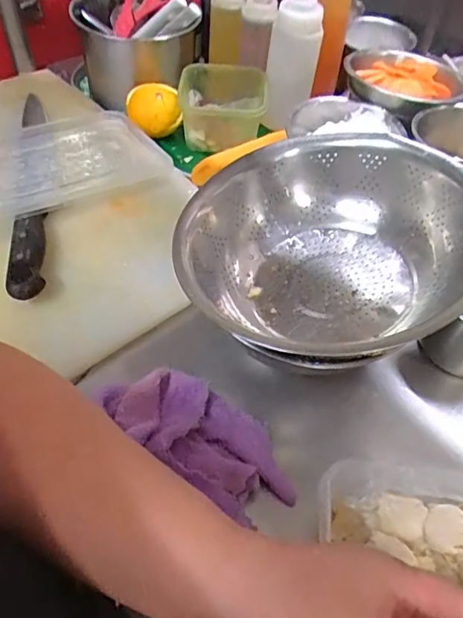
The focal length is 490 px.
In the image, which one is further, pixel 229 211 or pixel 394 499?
pixel 229 211

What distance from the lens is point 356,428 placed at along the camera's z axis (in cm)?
48.4

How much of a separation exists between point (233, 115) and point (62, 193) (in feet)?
0.841

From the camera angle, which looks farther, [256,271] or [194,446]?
[256,271]

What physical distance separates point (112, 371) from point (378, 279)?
26.6cm

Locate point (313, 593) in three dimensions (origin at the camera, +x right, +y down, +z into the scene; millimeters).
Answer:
(36, 125, 216)

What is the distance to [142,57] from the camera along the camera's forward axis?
64.3 cm

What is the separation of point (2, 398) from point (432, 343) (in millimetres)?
391

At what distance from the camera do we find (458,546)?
13.79 inches

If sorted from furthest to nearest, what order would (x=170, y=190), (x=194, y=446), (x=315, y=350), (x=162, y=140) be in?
(x=162, y=140)
(x=170, y=190)
(x=194, y=446)
(x=315, y=350)

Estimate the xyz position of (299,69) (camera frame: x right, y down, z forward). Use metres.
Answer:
(0.089, -0.311, 0.641)

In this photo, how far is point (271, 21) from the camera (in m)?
0.639

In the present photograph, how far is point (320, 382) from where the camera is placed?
482 mm

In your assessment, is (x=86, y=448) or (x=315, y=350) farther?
(x=315, y=350)

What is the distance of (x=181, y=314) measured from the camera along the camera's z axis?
0.500m

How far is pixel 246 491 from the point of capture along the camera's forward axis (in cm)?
38.3

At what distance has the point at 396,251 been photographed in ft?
1.551

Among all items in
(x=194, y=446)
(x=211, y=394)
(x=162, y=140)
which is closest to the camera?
(x=194, y=446)

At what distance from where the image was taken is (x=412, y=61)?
62.9 centimetres

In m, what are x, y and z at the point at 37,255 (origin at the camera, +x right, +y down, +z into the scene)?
(-0.184, -0.050, 0.467)

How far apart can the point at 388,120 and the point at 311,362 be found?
0.346 metres

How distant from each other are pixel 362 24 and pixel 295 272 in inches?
19.62

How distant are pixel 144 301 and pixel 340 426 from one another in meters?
0.232
